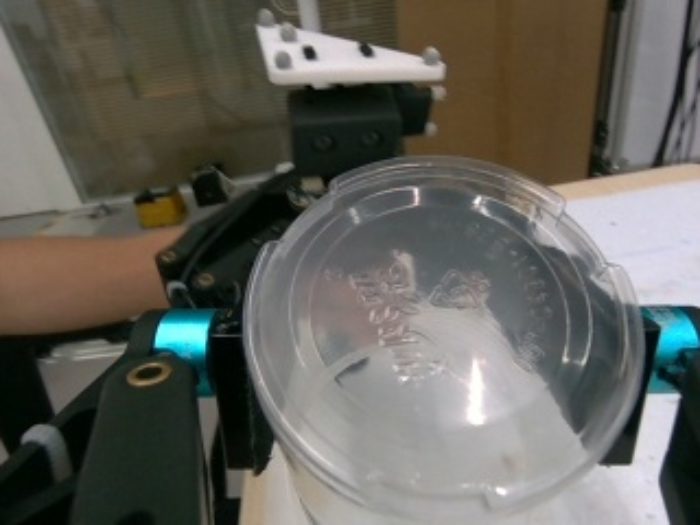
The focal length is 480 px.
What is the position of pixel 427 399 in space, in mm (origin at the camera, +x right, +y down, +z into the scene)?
(12, 21, 74)

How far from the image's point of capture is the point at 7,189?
2.291m

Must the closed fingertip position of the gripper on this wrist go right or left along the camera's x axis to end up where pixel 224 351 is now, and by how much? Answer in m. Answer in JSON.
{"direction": "left", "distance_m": 0.033}

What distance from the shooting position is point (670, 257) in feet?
1.388

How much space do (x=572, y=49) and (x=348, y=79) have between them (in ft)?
6.193

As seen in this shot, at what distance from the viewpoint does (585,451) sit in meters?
0.069

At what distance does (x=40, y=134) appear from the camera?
2160mm

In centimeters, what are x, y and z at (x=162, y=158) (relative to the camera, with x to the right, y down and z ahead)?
(-83.7, -46.6, 214.7)

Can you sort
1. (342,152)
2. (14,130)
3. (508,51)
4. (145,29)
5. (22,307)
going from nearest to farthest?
(342,152) → (22,307) → (508,51) → (145,29) → (14,130)

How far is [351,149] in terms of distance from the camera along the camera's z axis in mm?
184

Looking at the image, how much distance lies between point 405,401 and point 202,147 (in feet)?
7.288

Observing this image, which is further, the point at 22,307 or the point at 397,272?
the point at 22,307

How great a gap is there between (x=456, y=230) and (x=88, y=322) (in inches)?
13.49

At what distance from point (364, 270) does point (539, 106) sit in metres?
1.953

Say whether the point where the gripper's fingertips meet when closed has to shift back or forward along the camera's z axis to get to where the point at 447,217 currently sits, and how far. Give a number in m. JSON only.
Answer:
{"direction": "back", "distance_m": 0.029}

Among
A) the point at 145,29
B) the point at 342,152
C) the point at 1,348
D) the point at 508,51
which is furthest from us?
the point at 145,29

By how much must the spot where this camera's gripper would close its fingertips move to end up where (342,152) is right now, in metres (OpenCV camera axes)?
(-0.014, -0.049, 0.073)

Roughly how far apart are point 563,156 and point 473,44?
0.598m

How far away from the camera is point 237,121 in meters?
2.080

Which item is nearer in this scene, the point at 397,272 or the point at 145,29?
the point at 397,272

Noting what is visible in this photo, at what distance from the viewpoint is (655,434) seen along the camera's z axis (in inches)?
10.65

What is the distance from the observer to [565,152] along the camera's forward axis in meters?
1.894

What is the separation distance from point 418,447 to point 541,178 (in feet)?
6.747

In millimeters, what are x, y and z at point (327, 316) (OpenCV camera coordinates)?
(-4, 9, 79)

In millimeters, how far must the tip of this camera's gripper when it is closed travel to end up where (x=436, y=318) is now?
34

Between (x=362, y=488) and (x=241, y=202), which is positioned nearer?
(x=362, y=488)

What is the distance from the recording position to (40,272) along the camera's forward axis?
13.11 inches
